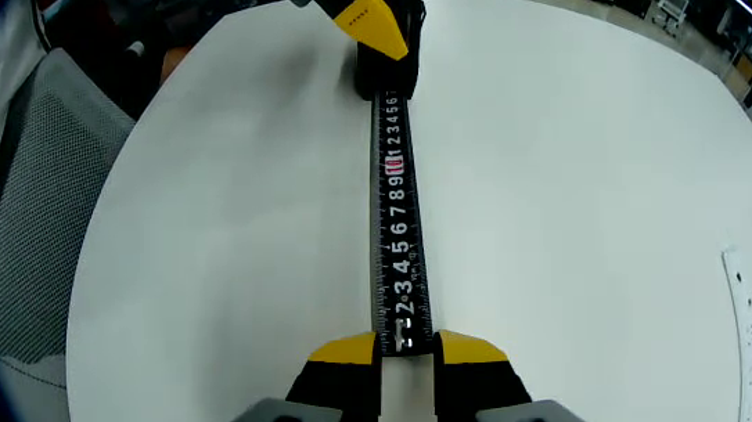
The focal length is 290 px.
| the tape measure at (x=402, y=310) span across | 2 cm. |
